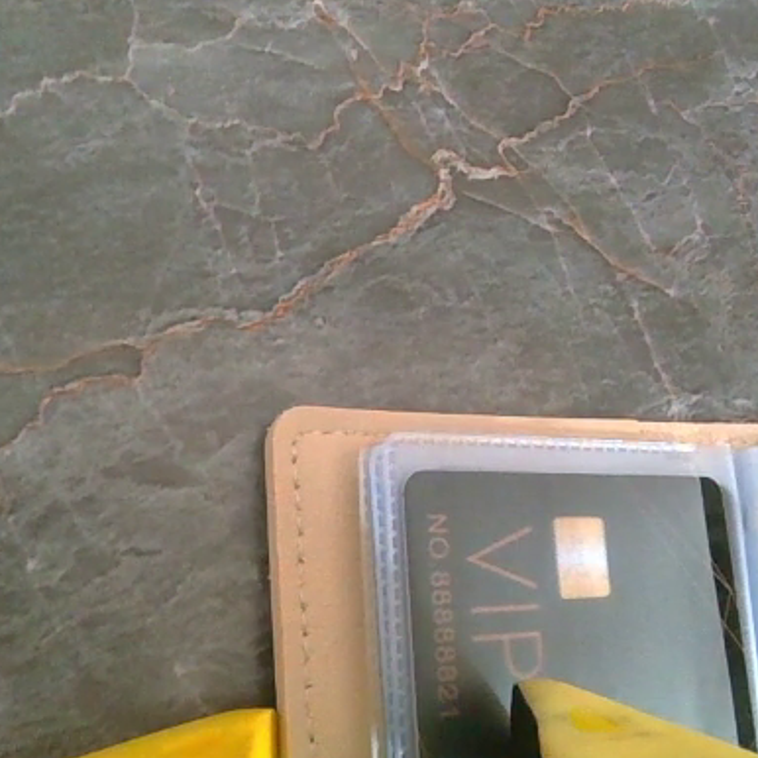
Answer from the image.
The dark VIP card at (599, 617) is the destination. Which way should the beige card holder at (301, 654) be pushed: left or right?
right
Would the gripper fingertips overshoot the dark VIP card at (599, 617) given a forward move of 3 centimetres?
yes
